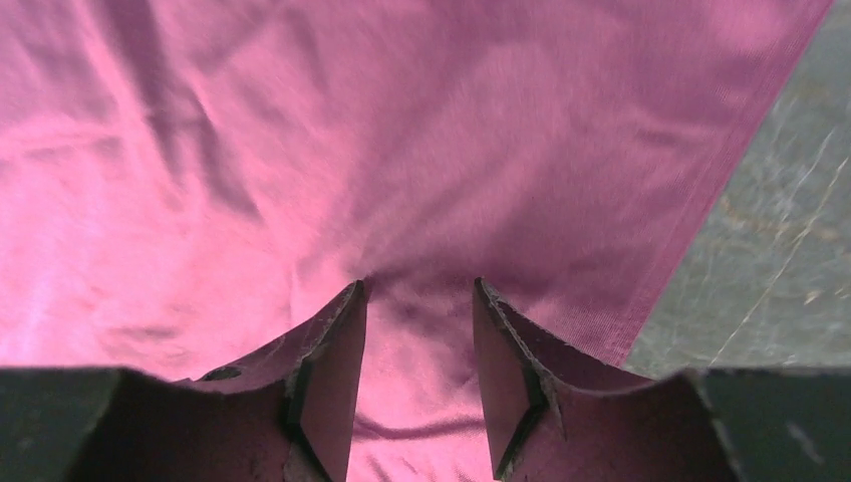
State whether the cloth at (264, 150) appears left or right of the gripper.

left

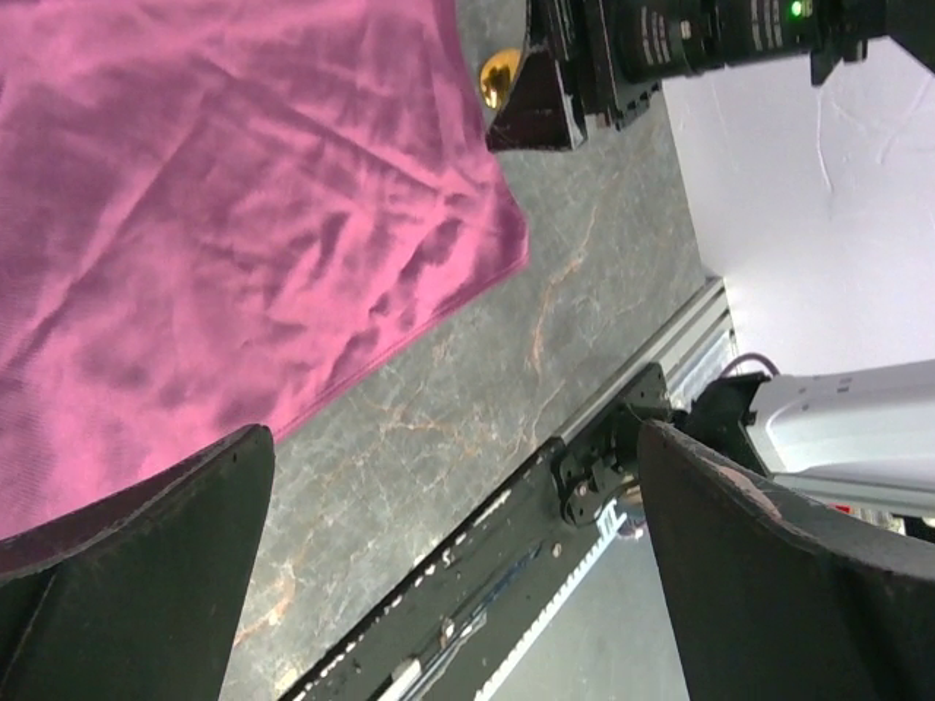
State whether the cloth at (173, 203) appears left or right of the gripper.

left

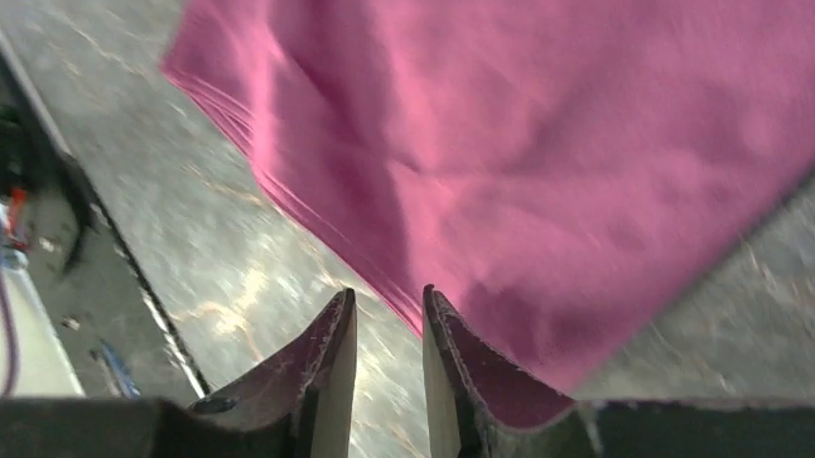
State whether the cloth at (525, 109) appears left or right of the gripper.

right

